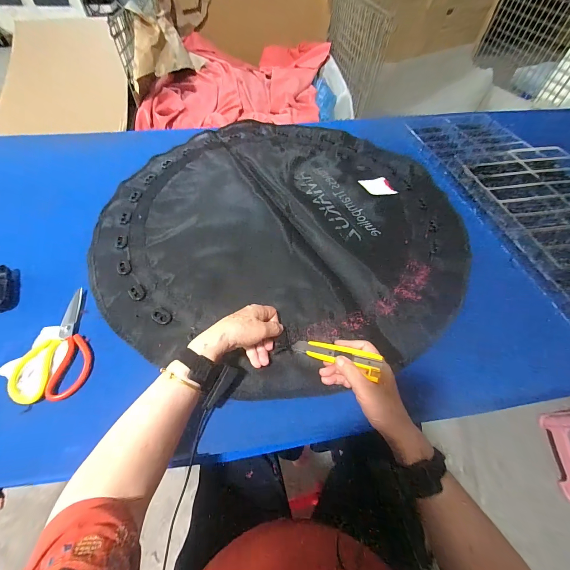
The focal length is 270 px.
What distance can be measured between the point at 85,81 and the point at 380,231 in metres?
2.180

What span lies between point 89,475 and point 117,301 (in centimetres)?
32.3

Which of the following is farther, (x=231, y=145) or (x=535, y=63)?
(x=535, y=63)

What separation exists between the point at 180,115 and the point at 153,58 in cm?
23.9

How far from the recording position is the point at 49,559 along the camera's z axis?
0.233 meters

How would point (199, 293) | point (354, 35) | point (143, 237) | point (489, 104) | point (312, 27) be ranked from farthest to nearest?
point (312, 27)
point (489, 104)
point (354, 35)
point (143, 237)
point (199, 293)

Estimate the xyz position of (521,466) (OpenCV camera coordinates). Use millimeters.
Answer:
(860, 661, 983)

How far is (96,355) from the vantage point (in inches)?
18.72

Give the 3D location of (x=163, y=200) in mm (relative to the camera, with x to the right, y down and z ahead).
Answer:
(-323, -224, 719)

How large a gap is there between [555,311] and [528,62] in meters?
2.209

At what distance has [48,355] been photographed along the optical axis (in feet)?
1.523

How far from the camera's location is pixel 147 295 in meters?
0.548

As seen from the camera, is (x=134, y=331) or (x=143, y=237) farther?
(x=143, y=237)

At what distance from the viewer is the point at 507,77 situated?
191.2cm

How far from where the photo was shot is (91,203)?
1.044 m

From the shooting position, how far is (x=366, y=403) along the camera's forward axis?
385 millimetres

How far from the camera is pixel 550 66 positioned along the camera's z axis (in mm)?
1647

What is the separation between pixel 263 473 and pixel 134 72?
1.684 meters

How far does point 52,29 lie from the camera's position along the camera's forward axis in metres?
1.506

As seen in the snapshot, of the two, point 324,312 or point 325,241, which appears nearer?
point 324,312

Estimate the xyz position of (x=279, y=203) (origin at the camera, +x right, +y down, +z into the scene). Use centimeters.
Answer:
(-1.5, -21.9, 72.7)

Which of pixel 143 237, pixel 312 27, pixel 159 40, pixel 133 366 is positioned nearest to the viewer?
pixel 133 366

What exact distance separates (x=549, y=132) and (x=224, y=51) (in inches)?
80.04
